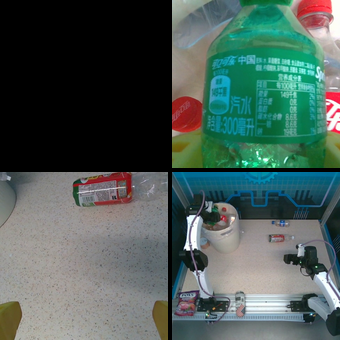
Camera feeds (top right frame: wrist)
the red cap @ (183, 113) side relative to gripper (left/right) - Left.
